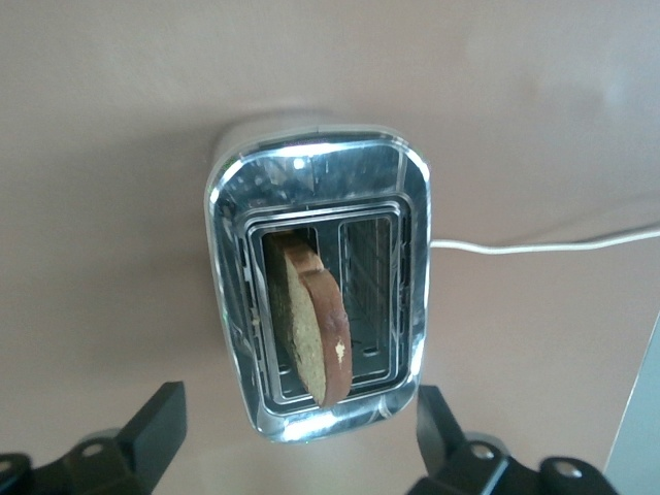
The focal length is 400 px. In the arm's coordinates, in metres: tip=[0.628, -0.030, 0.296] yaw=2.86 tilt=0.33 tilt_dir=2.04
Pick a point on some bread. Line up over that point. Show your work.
Bread: pixel (310, 319)
Going straight down, the gripper lands at: (273, 271)
Gap right in the picture ≈ 0.018 m
Gap up in the picture ≈ -0.016 m
Picture right, in the arm's axes = (cos(yaw), sin(yaw)) = (cos(2.86), sin(2.86)) = (-0.961, 0.278)
Picture up, in the arm's axes = (-sin(yaw), cos(yaw)) = (-0.278, -0.961)
Move = gap right × picture right + gap up × picture up = 0.018 × (-0.961, 0.278) + (-0.016) × (-0.278, -0.961) = (-0.013, 0.020) m
Goal = tip + move = (0.628, -0.030) + (-0.013, 0.020) = (0.615, -0.010) m
Distance to move = √((-0.013)² + 0.020²) = 0.024 m
Lined up already (within 0.02 m)? 0.024 ≥ 0.02, so no
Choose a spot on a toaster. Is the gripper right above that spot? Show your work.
Toaster: pixel (347, 186)
Going straight down, the gripper lands at: (273, 271)
Gap right in the picture ≈ 0.050 m
Gap up in the picture ≈ 0.061 m
Picture right, in the arm's axes = (cos(yaw), sin(yaw)) = (cos(2.86), sin(2.86)) = (-0.961, 0.278)
Picture up, in the arm's axes = (-sin(yaw), cos(yaw)) = (-0.278, -0.961)
Move = gap right × picture right + gap up × picture up = 0.050 × (-0.961, 0.278) + 0.061 × (-0.278, -0.961) = (-0.065, -0.045) m
Goal = tip + move = (0.628, -0.030) + (-0.065, -0.045) = (0.563, -0.075) m
Distance to move = √((-0.065)² + (-0.045)²) = 0.079 m
Lined up (within 0.02 m)? 0.079 ≥ 0.02, so no
